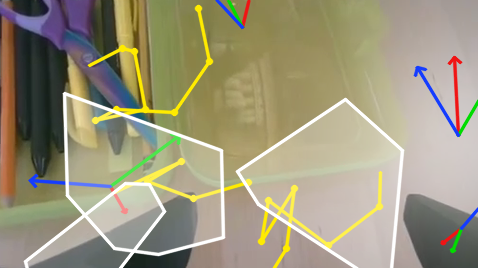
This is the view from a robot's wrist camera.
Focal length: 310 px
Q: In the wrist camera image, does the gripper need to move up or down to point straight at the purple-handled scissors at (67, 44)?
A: up
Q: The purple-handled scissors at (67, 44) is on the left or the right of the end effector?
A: left
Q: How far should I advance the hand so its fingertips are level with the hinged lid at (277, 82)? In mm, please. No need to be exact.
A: 132
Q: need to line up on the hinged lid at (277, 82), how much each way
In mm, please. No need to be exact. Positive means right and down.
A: [-6, -31]
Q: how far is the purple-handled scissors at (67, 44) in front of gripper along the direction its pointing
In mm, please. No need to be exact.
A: 125
